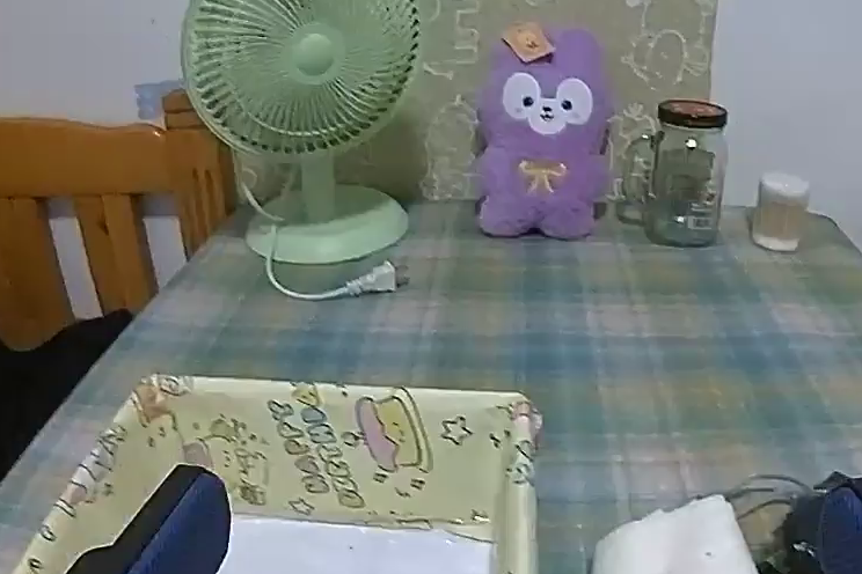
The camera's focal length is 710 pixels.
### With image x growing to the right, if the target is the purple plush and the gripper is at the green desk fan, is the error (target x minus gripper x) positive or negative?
Positive.

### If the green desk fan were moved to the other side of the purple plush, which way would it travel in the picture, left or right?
Right.

